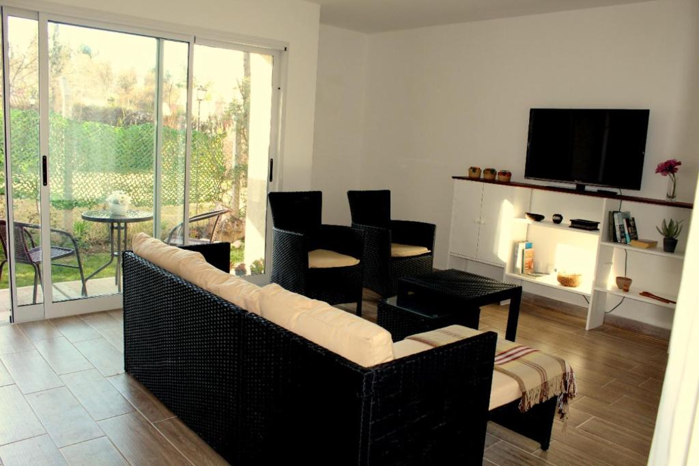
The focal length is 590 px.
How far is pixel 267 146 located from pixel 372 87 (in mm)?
2038

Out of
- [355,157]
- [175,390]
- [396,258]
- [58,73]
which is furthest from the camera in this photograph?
[355,157]

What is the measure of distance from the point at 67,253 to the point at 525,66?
4.22 meters

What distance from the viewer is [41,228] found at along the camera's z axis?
419 cm

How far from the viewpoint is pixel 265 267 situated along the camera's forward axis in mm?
5695

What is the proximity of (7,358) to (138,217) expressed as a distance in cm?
151

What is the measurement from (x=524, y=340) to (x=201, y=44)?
3.47 metres

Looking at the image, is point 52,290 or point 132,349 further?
point 52,290

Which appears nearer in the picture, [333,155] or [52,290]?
[52,290]

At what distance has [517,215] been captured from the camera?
212 inches

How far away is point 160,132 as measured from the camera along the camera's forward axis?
4.70m

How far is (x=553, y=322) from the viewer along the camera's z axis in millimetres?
4977

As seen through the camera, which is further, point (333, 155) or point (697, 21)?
point (333, 155)

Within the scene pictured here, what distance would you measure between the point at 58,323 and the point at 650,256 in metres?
4.52

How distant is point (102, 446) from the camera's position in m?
2.65

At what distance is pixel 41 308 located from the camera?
4270 mm

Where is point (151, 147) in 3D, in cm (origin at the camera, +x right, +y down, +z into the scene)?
(-156, -68, 469)

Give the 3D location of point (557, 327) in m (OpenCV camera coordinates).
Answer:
(1.69, 0.77, 4.83)

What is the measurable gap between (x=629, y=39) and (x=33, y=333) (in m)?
4.97

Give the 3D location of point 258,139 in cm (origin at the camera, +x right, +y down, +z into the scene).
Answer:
(-83, -85, 541)

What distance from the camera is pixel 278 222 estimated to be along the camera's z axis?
195 inches

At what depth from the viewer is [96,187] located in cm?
443

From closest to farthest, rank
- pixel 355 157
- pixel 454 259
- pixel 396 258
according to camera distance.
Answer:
1. pixel 396 258
2. pixel 454 259
3. pixel 355 157
